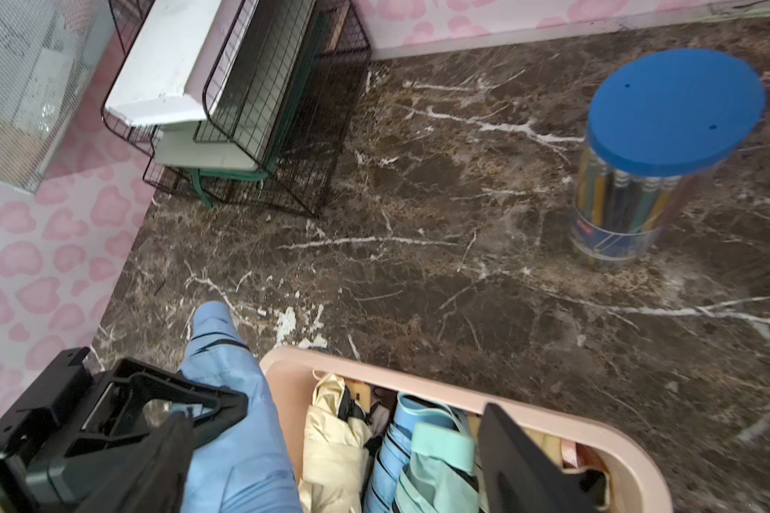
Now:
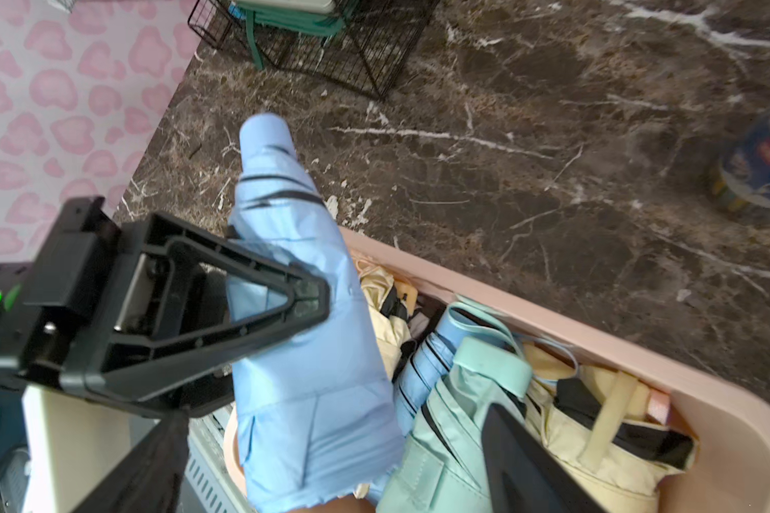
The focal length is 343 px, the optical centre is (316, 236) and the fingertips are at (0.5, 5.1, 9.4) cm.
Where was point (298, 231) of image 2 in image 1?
[228, 364]
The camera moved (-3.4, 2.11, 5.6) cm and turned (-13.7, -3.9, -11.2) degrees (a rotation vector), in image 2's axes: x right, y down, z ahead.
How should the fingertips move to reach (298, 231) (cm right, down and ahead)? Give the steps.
Match in image 1: (228, 364)
Lens distortion: small
With the camera's turn undone = (228, 364) rotated by (13.7, 3.9, 11.2) degrees = (242, 260)
Disparity in x = 242 − 298 = -56 px
Pixels from centre = 242 − 316 = -74 px
Depth = (focal length × move right − pixels from centre × move ahead) / disparity = (343 × (-3.4) − (-74) × 5.6) / (-56) = (-1166.2 − (-414.4)) / (-56) = -751.8 / (-56) = 13.4 cm
Right of the camera = (x − centre x) × depth / focal length = (298 − 316) × 13.4 / 343 = -0.7 cm
Down from the camera = (y − centre y) × depth / focal length = (231 − 236) × 13.4 / 343 = -0.2 cm
Offset = (right, down, depth) − fingertips = (-0.7, -0.2, 13.4) − (0.5, 5.1, 9.4) = (-1.2, -5.3, 4.0) cm
Between the fingers? no
